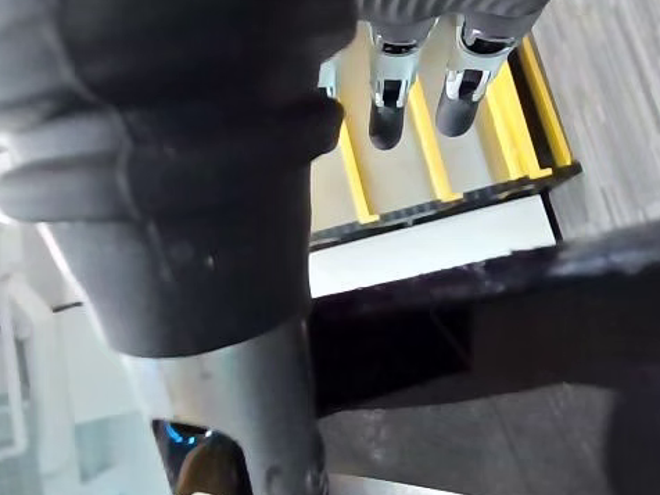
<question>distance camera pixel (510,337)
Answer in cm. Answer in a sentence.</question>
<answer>Pixel (510,337) is at a depth of 8.5 cm.</answer>
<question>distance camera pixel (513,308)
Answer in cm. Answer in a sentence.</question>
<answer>Pixel (513,308) is at a depth of 8.2 cm.</answer>
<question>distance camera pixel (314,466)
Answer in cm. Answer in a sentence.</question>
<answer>Pixel (314,466) is at a depth of 7.5 cm.</answer>
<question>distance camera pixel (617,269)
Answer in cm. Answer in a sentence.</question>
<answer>Pixel (617,269) is at a depth of 7.6 cm.</answer>
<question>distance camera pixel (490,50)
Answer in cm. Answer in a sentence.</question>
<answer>Pixel (490,50) is at a depth of 11.1 cm.</answer>
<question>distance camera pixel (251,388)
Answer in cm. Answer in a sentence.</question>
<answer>Pixel (251,388) is at a depth of 6.4 cm.</answer>
